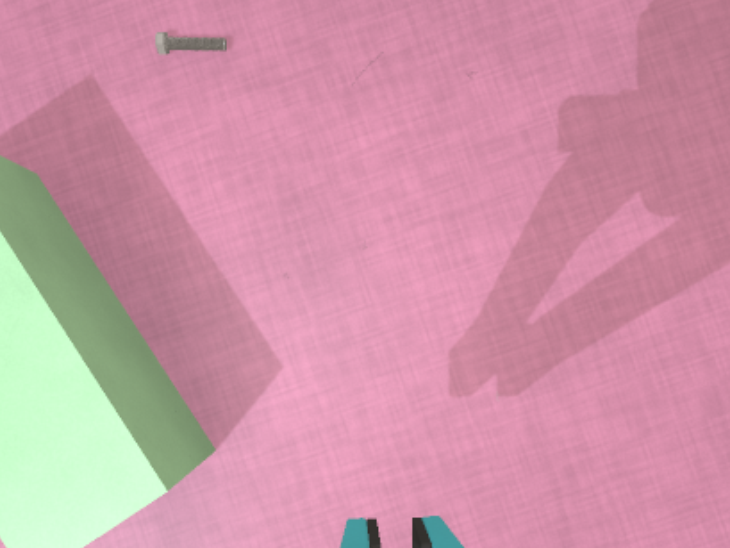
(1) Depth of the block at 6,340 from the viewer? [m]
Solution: 0.134
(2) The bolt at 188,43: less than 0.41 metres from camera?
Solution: Yes
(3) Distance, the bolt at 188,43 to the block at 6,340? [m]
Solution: 0.108
